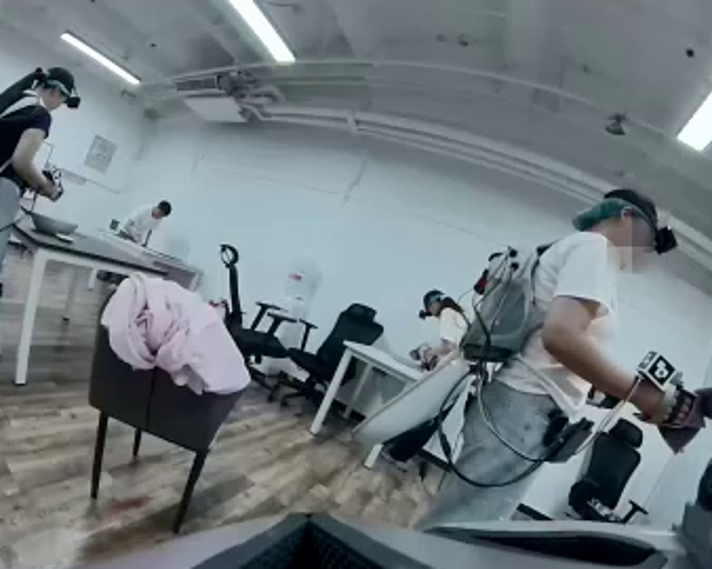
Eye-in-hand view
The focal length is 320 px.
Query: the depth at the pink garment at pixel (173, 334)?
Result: 540mm.
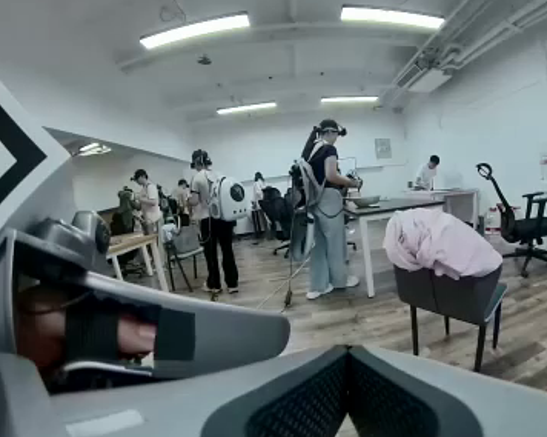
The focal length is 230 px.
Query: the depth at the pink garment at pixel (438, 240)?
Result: 482mm.
